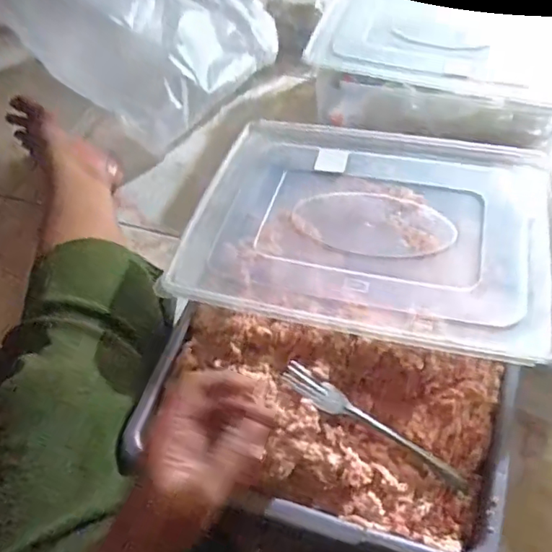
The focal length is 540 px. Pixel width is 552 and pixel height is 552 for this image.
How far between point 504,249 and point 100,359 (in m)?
0.399

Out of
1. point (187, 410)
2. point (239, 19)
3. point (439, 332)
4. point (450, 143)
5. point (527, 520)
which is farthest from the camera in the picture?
point (239, 19)

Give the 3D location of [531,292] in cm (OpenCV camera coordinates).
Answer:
(22.8, 1.5, 47.8)

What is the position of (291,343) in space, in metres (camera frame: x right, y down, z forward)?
(0.014, 0.059, 0.464)

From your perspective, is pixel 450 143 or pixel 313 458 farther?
pixel 450 143

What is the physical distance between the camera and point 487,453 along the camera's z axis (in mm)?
434

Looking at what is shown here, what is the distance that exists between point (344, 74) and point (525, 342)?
1.507 feet

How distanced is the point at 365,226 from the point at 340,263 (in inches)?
2.15

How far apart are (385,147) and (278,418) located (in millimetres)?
350

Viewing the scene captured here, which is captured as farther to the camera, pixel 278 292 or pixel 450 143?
pixel 450 143

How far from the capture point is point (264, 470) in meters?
0.406

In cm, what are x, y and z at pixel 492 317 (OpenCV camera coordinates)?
(18.8, 3.7, 46.4)

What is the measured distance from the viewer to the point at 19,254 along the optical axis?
798mm

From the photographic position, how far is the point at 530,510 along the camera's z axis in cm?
51.3

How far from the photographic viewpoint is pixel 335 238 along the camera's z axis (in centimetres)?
54.6

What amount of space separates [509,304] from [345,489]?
0.216m

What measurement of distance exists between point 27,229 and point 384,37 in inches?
23.37

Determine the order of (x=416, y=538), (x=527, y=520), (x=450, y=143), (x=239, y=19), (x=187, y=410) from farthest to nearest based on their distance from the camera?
(x=239, y=19) > (x=450, y=143) > (x=527, y=520) > (x=416, y=538) > (x=187, y=410)

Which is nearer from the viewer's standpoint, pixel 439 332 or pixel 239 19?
pixel 439 332

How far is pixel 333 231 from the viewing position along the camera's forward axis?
552 mm

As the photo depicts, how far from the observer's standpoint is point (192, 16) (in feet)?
2.802

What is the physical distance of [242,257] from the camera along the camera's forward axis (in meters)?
0.530

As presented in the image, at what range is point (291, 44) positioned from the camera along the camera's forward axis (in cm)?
90.7
